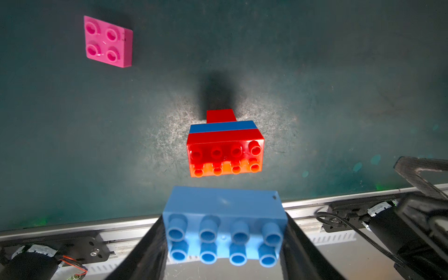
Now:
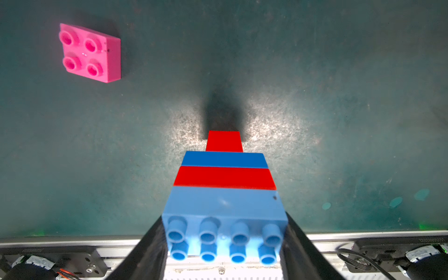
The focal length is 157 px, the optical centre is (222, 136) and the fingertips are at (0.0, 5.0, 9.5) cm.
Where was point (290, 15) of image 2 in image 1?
[271, 14]
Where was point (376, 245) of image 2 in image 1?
[345, 205]
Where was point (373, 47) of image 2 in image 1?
[333, 41]
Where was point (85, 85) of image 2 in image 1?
[101, 69]
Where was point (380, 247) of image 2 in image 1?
[348, 207]
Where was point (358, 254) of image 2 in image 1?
[332, 215]
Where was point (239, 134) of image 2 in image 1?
[233, 112]
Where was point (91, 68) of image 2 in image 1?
[110, 55]
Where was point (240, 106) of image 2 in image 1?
[233, 89]
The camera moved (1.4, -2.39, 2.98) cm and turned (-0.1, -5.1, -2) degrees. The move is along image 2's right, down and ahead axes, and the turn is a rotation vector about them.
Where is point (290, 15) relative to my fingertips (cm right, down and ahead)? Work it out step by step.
Same point in image 1: (271, 14)
Lens distortion: small
With the camera's turn undone = (271, 14) rotated by (0.1, 5.1, 2) degrees = (291, 11)
Disparity in y = 11 - 15 = -4 px, too small to triangulate
Depth ≈ 11.9 cm
Right of the camera ≈ 5.2 cm
Down from the camera ≈ -8.6 cm
From the fingertips = (right, down, depth) - fingertips = (5.2, -8.6, 11.9) - (0.0, 5.0, 9.5) = (5.2, -13.6, 2.4) cm
Between the fingers? no
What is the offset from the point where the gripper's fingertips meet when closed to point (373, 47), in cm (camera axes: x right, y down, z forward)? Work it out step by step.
Same point in image 1: (333, 41)
Lens distortion: small
With the camera's turn undone = (333, 41) rotated by (0.1, 5.1, 2) degrees = (359, 38)
Disparity in x = 359 - 373 = -14 px
Pixels from centre = 359 - 222 = 137 px
Depth = (focal length × move right - pixels from centre × move ahead) / disparity = (157 × 1.4 - 137 × 2.98) / (-14) = (219.8 - 408.26) / (-14) = -188.46 / (-14) = 13.5 cm
Right of the camera ≈ 13.1 cm
Down from the camera ≈ -7.2 cm
From the fingertips = (right, down, depth) - fingertips = (13.1, -7.2, 13.5) - (0.0, 5.0, 9.5) = (13.1, -12.2, 4.0) cm
Between the fingers? no
